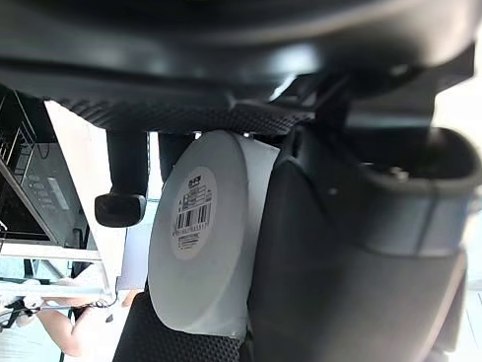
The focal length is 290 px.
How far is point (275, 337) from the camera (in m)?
0.062
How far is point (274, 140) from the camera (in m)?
0.101
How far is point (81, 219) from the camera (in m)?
0.634
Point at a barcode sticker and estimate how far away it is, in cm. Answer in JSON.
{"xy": [193, 218], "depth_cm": 9.2}
